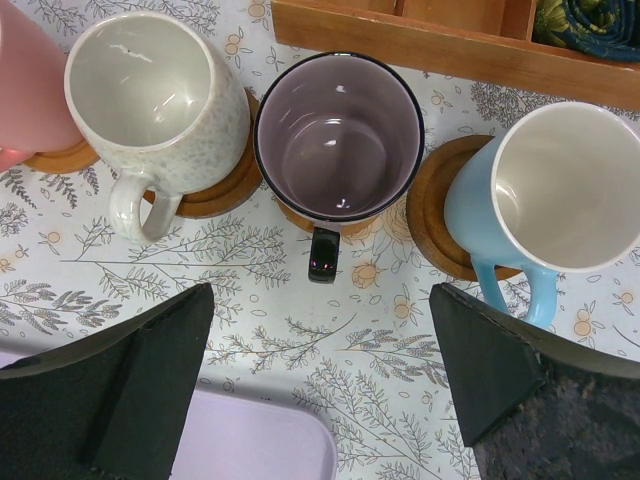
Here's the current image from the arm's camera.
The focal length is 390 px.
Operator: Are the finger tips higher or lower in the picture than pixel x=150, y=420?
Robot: higher
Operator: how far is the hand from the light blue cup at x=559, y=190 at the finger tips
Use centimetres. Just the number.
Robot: 18.4
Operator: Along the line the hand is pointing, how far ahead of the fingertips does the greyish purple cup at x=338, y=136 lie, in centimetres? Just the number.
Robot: 15.9
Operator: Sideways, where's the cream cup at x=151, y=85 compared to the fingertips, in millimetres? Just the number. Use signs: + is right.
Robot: -112
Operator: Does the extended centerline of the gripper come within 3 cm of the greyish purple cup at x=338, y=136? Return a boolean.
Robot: false
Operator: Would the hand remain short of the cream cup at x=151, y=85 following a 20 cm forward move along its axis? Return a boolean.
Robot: false
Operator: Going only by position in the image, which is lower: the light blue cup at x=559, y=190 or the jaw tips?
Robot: the jaw tips
